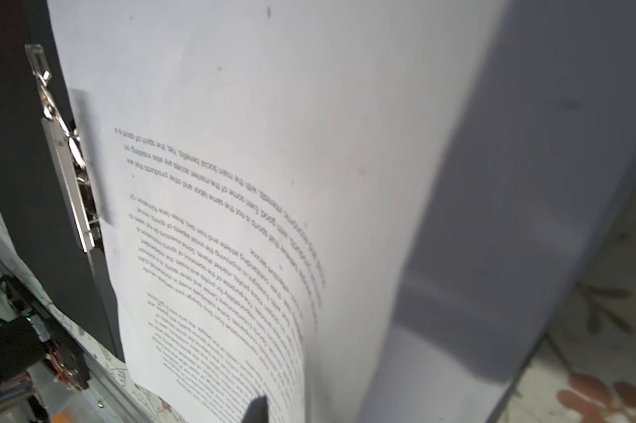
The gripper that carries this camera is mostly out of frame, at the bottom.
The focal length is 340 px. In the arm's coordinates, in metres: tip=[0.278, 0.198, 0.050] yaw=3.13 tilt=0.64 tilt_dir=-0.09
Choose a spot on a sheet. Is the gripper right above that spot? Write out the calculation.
Sheet: at (271, 65)
Spot straight below the gripper: (352, 337)
Offset right in the picture ≈ -0.027 m
Offset up in the picture ≈ 0.085 m
Picture right, in the arm's axes = (cos(yaw), sin(yaw)) = (cos(3.13), sin(3.13)) = (-1.000, 0.012)
Picture up, in the arm's axes = (-sin(yaw), cos(yaw)) = (-0.012, -1.000)
Move = offset right × picture right + offset up × picture up = -0.027 × (-1.000, 0.012) + 0.085 × (-0.012, -1.000) = (0.026, -0.085) m
Target = tip + move = (0.278, 0.198) + (0.026, -0.085) = (0.304, 0.113) m
Distance to move = √(0.026² + (-0.085)²) = 0.089 m
Lined up (within 0.02 m)? 0.089 ≥ 0.02, so no
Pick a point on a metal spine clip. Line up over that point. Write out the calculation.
Metal spine clip: at (61, 134)
Spot straight below the gripper: (352, 337)
Offset right in the picture ≈ -0.155 m
Offset up in the picture ≈ 0.055 m
Picture right, in the arm's axes = (cos(yaw), sin(yaw)) = (cos(3.13), sin(3.13)) = (-1.000, 0.012)
Picture up, in the arm's axes = (-sin(yaw), cos(yaw)) = (-0.012, -1.000)
Move = offset right × picture right + offset up × picture up = -0.155 × (-1.000, 0.012) + 0.055 × (-0.012, -1.000) = (0.154, -0.057) m
Target = tip + move = (0.278, 0.198) + (0.154, -0.057) = (0.432, 0.141) m
Distance to move = √(0.154² + (-0.057)²) = 0.164 m
Lined up before the move (within 0.02 m)? 0.164 ≥ 0.02, so no
